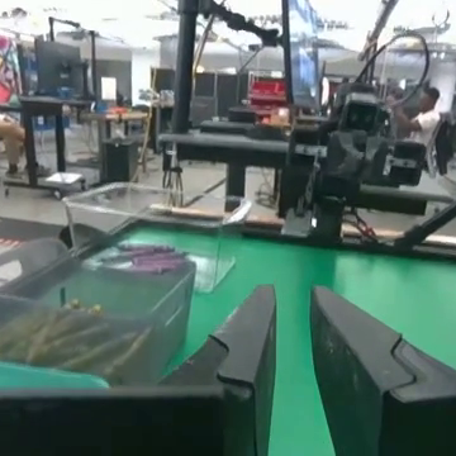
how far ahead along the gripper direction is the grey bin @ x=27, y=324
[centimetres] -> Roughly 19.3 centimetres.
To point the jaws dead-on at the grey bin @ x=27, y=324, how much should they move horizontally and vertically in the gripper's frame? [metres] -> 0.200 metres left, then 0.132 metres down.
